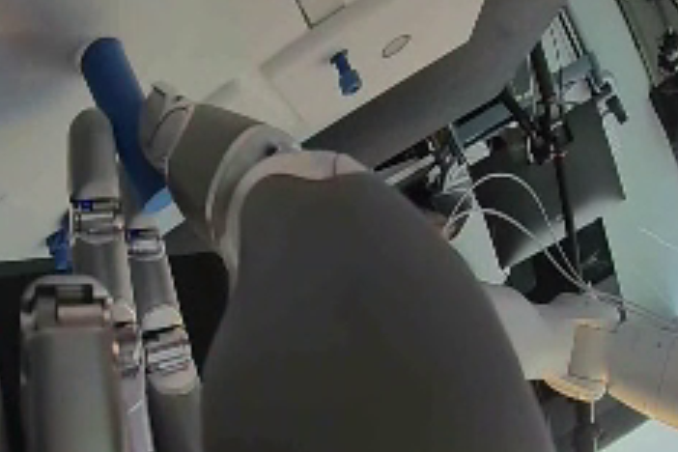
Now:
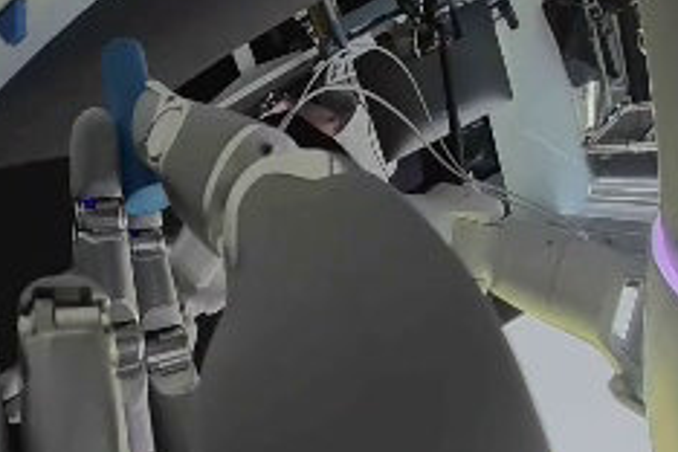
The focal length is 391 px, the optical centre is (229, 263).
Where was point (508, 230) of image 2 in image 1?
[623, 335]
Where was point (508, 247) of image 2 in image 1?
[622, 351]
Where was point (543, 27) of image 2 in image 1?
[651, 118]
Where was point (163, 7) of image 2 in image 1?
[340, 144]
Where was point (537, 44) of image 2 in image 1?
[646, 137]
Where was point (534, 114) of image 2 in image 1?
[647, 211]
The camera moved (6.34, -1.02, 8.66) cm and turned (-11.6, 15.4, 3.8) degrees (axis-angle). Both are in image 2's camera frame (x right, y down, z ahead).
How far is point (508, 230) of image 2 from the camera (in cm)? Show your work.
Same point in image 1: (623, 335)
Lens distortion: too large to triangulate
Depth ≈ 39.9 cm
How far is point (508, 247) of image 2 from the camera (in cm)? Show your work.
Same point in image 1: (622, 351)
Lens distortion: too large to triangulate
Depth ≈ 39.4 cm
